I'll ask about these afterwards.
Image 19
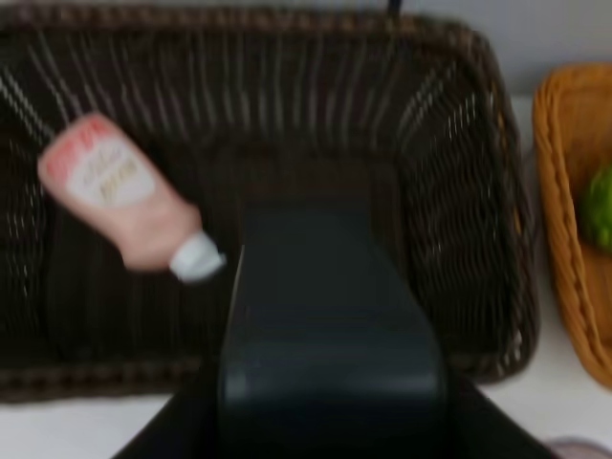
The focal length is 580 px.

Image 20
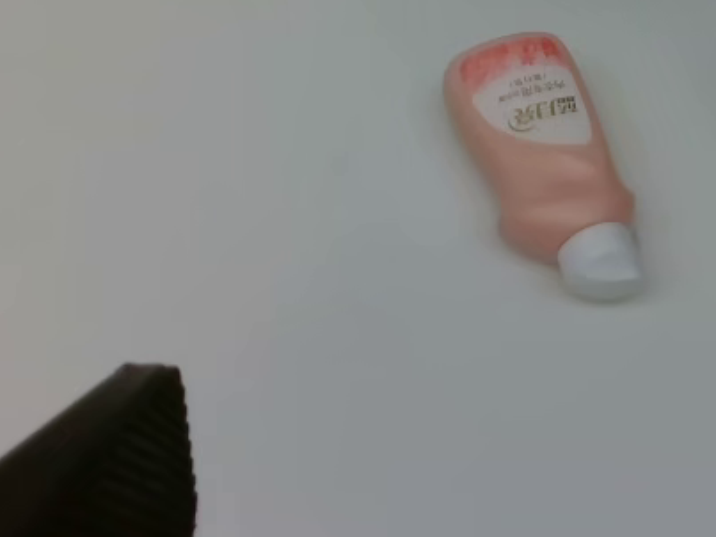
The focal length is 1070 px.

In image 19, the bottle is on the left.
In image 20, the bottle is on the right.
